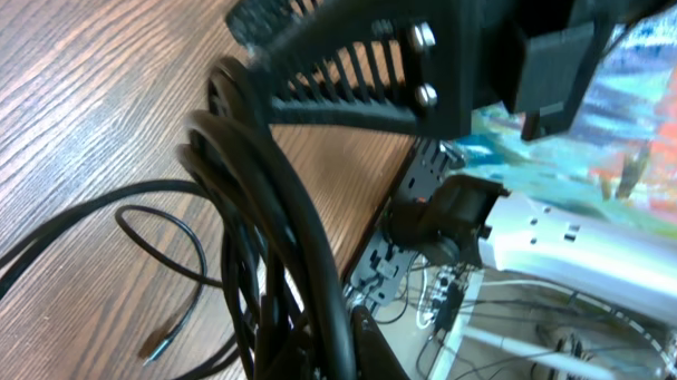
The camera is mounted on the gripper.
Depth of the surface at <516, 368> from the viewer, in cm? Approx. 195.8 centimetres.
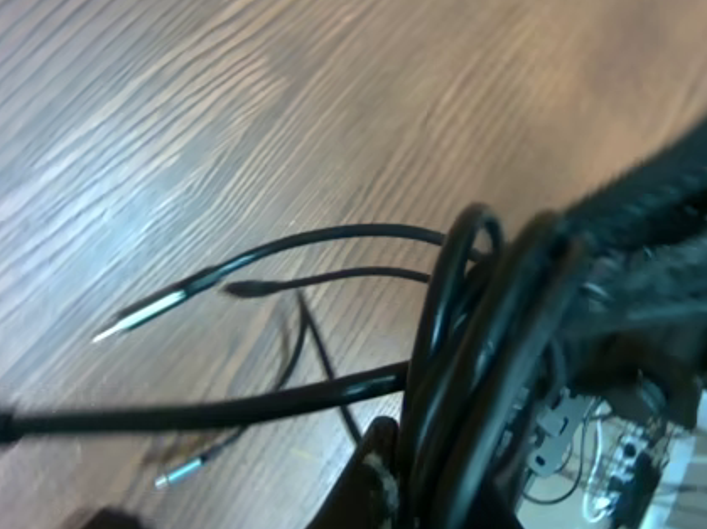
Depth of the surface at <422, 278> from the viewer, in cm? Approx. 44.4 centimetres.
